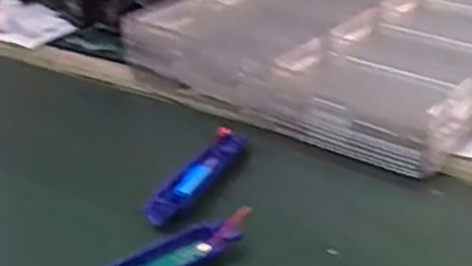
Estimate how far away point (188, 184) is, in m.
0.785
